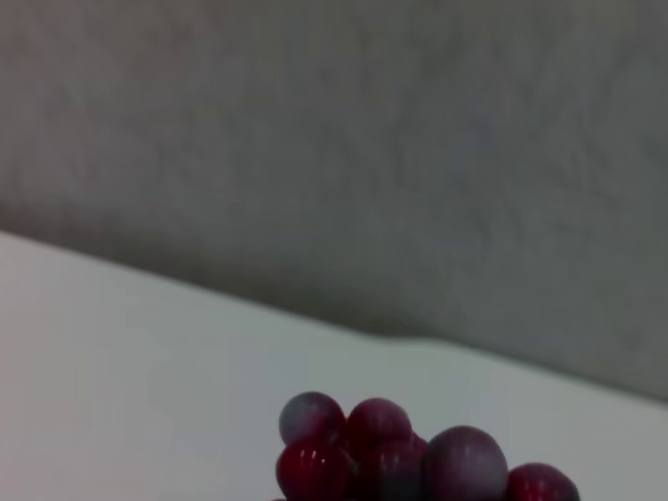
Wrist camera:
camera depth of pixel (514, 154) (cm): 49.2
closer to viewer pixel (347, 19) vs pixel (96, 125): pixel (347, 19)
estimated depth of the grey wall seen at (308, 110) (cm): 51.3
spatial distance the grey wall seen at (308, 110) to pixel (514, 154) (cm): 13.8
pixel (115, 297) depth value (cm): 52.5
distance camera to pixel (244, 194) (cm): 54.9
